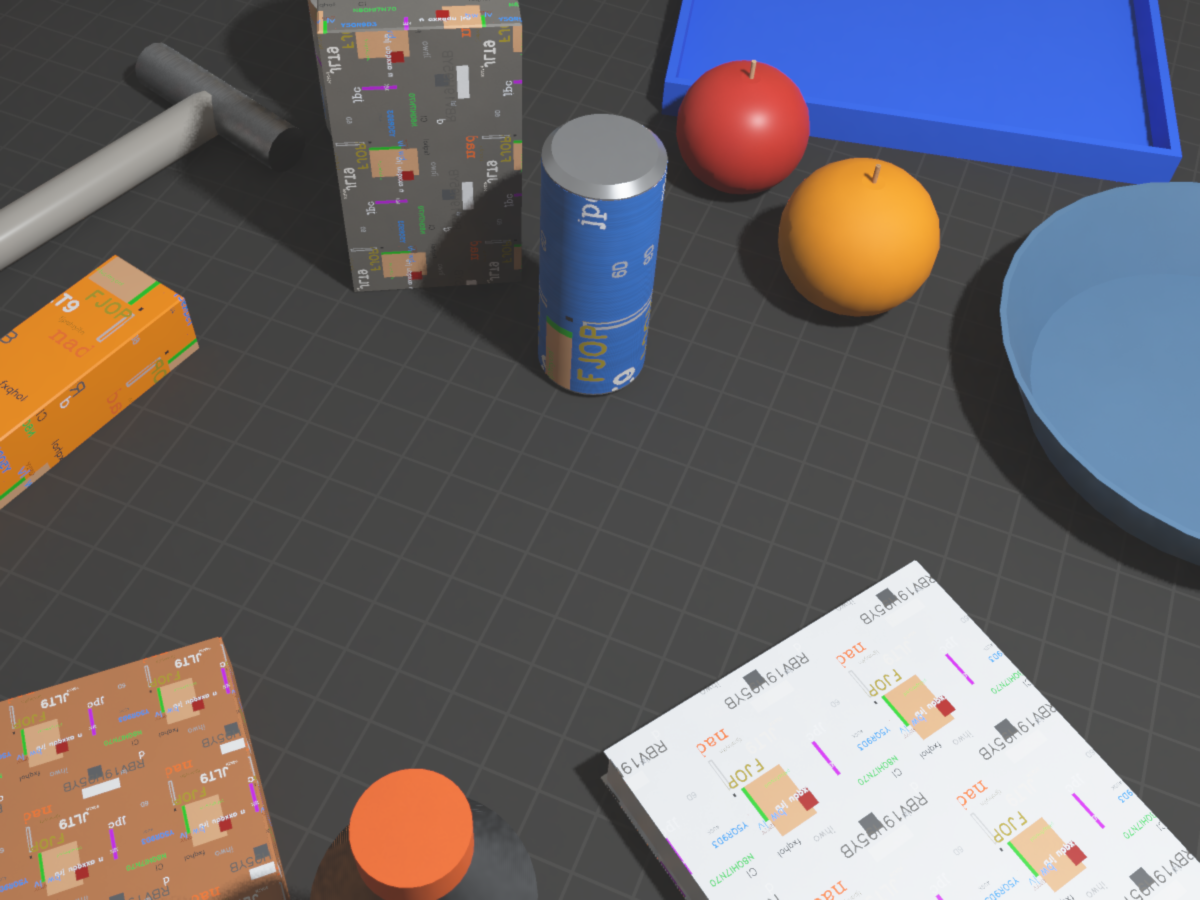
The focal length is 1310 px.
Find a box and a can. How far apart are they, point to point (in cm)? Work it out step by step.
Box: pixel (426, 138), depth ≈ 60.0 cm
Can: pixel (598, 250), depth ≈ 55.8 cm
Gap across the image ≈ 9.8 cm
Depth gap = 60.0 − 55.8 = 4.2 cm
Distance = √(gap across the image² + depth gap²) = √(9.8² + 4.2²) = 10.7 cm
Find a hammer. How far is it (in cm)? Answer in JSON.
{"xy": [150, 149], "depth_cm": 70.0}
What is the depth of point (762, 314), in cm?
67.8
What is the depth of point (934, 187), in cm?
74.4
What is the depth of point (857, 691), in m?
0.52
